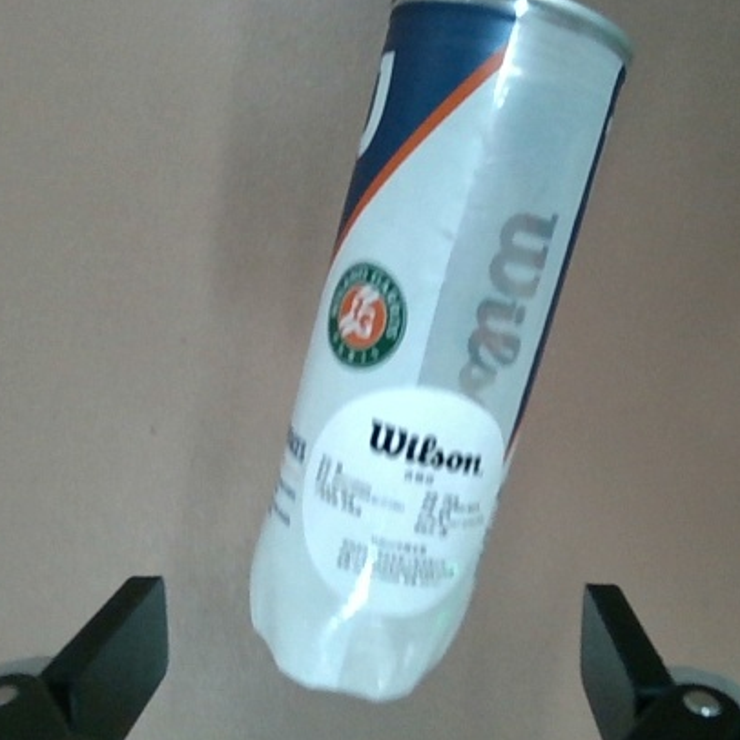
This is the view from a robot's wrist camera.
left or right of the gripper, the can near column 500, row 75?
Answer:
Right.
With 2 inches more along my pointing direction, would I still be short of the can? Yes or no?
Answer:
No
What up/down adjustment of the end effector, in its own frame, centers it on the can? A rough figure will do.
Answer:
You need 5 inches up.
